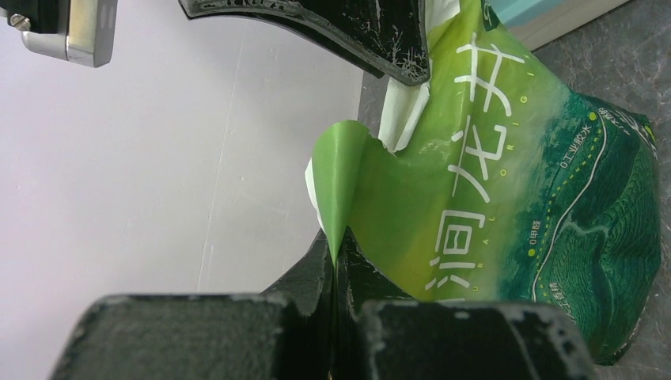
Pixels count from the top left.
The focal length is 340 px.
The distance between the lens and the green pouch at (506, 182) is 19.0 centimetres.
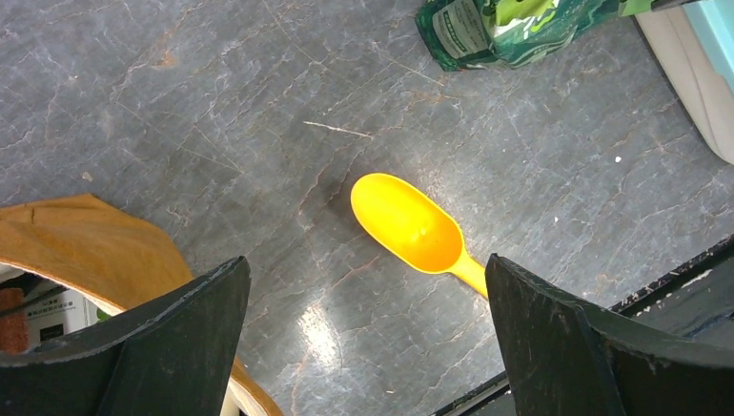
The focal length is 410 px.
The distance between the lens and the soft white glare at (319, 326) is 41.5 centimetres.
